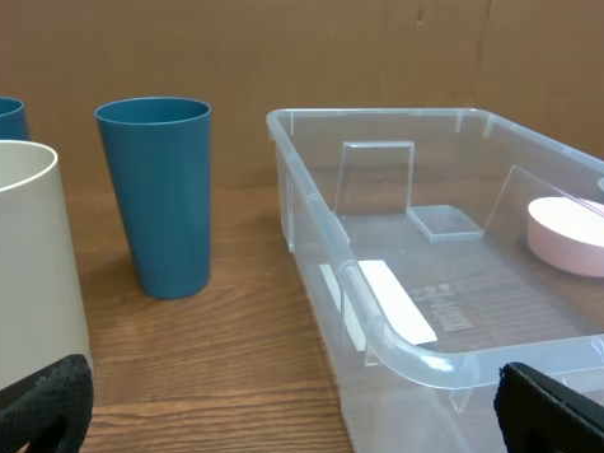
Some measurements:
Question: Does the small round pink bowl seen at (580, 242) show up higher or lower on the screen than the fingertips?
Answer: higher

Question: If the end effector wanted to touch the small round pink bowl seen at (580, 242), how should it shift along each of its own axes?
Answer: right by 25.6 centimetres / down by 10.1 centimetres / forward by 25.8 centimetres

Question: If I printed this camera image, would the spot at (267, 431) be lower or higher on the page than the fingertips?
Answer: lower

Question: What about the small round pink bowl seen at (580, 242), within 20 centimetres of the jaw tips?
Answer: no

